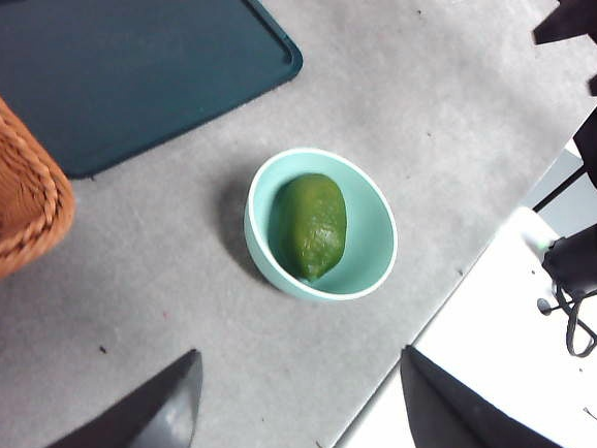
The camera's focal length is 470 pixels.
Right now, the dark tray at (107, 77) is 33 cm from the gripper tips.
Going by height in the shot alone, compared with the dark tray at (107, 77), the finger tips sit lower.
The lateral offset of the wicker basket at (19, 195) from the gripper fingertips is 16 cm to the left.
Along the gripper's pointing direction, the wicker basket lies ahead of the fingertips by 16 cm.
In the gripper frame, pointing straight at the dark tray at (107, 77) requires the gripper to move up.
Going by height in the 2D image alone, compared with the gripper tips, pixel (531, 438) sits lower.
